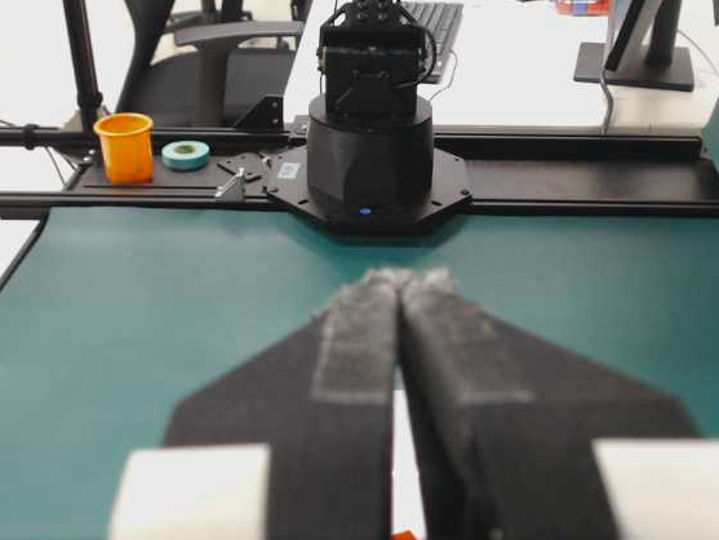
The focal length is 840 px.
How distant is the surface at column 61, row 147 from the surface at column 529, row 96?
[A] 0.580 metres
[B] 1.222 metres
A

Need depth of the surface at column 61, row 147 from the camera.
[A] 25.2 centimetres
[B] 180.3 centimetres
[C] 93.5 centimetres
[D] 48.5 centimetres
C

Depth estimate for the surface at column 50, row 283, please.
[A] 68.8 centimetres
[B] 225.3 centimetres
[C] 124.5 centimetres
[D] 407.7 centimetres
A

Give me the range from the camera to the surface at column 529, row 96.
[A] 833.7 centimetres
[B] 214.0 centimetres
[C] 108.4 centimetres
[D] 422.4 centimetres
C

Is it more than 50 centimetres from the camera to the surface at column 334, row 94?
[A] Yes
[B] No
A

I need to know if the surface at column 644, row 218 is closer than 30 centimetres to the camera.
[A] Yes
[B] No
B

